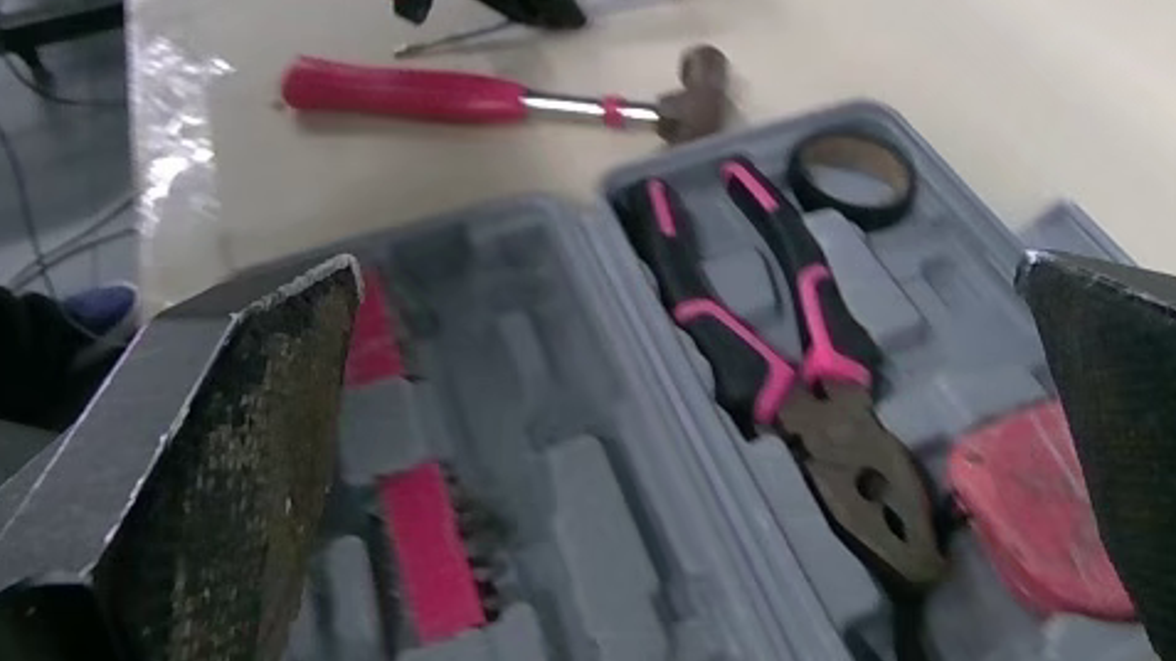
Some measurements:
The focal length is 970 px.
> Does a 0.07 m opening suffice to grasp the black tape roll seen at (851, 151) across its width? Yes or no?
Yes.
